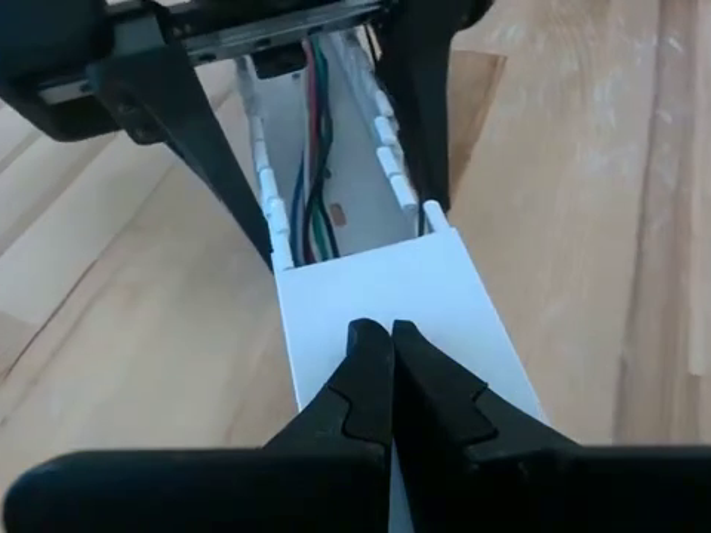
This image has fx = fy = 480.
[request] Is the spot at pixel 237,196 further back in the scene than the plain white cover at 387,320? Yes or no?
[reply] yes
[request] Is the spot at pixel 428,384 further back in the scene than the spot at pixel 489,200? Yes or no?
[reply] no
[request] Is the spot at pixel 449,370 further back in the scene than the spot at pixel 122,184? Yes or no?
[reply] no
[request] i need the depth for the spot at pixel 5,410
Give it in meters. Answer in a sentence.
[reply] It's 0.135 m away.
